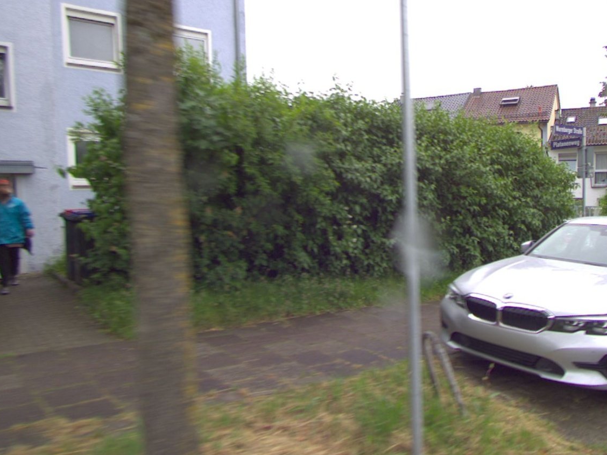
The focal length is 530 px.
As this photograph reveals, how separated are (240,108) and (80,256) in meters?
2.63

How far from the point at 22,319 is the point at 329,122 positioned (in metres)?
4.49

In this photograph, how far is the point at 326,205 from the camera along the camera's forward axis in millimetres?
7499

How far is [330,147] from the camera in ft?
23.2

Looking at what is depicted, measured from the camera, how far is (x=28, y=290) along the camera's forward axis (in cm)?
803

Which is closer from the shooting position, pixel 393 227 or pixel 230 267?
pixel 230 267

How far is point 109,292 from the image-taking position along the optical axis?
6852 millimetres

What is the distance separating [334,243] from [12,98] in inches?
286

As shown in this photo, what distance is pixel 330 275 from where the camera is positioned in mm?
8407

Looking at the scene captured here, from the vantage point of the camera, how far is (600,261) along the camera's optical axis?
5.07 meters

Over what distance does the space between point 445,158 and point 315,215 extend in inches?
118

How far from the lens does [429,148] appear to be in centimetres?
938

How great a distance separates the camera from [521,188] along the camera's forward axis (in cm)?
1099

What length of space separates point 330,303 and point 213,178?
229 centimetres

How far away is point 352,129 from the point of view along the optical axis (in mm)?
8440

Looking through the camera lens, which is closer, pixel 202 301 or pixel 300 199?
pixel 202 301

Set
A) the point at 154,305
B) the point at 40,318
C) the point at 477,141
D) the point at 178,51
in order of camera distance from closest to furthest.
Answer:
the point at 178,51 < the point at 154,305 < the point at 40,318 < the point at 477,141

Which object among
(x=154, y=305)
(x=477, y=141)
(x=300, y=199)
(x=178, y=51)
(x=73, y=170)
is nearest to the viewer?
(x=178, y=51)

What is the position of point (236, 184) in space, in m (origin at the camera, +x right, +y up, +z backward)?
(-0.86, 0.54, -7.01)

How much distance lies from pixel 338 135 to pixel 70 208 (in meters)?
4.21

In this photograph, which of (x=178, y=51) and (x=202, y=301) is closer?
(x=178, y=51)

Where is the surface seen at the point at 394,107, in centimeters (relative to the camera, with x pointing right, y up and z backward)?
(159, 201, -920)

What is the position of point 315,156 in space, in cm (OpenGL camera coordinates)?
(18, 100, -780)
